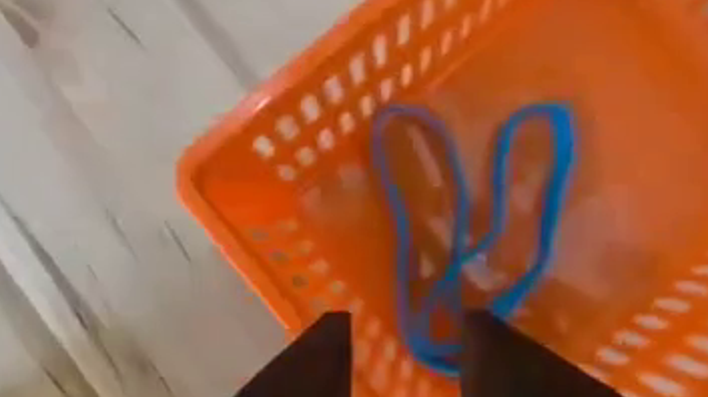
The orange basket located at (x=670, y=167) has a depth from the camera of 18.4 centimeters.
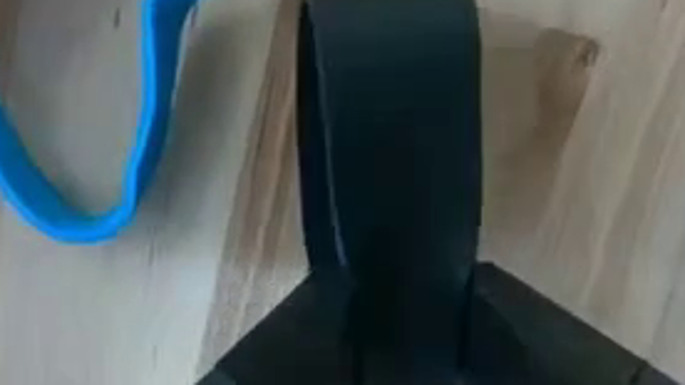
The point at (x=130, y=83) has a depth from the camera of 10.6 centimeters.
